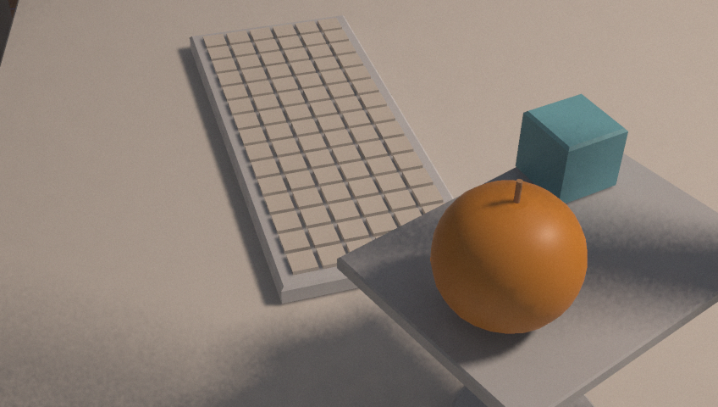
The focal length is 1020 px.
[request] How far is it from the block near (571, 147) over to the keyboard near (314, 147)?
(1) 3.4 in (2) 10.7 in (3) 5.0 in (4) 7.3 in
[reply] 2
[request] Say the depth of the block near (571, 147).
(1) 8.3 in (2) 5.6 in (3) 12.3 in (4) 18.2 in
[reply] 4
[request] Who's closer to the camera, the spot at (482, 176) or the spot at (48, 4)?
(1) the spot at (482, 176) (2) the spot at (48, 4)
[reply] 1
